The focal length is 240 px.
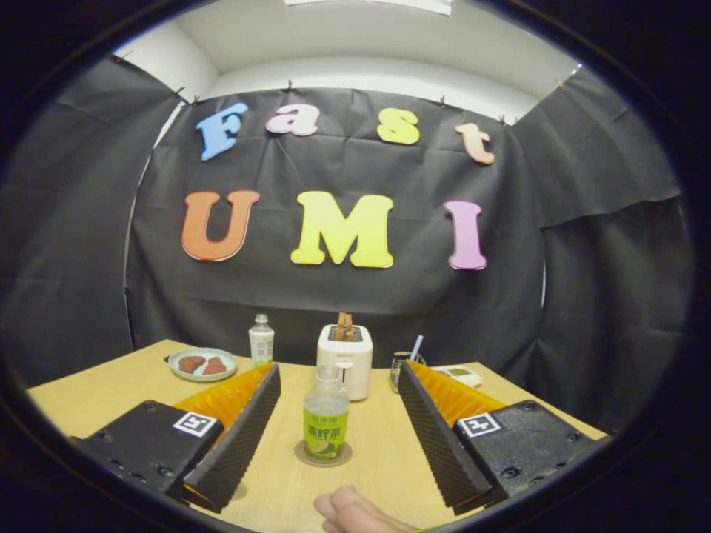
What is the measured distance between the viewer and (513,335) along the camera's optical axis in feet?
2.676

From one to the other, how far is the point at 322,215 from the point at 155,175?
2.740 ft

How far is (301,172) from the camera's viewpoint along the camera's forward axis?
80.8 cm

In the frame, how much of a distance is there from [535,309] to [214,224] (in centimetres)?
138.2

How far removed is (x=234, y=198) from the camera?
76.3cm

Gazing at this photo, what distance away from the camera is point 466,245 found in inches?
32.86

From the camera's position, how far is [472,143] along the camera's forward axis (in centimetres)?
89.4

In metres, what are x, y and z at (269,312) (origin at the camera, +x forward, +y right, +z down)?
(0.738, -0.283, 0.172)

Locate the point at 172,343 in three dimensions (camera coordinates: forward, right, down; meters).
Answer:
(0.655, -0.684, 0.330)

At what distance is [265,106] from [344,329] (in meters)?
1.154

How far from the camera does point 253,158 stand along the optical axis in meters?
0.788

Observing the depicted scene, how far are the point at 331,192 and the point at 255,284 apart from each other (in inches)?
17.89

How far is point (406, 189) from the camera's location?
85.3 centimetres

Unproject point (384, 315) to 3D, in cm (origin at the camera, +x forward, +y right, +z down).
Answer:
(77.9, 9.9, 18.8)

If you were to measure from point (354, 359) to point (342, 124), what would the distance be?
995 millimetres

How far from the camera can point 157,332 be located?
26.30 inches

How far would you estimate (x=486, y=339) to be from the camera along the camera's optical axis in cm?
81.4

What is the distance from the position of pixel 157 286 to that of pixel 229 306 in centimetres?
34.3
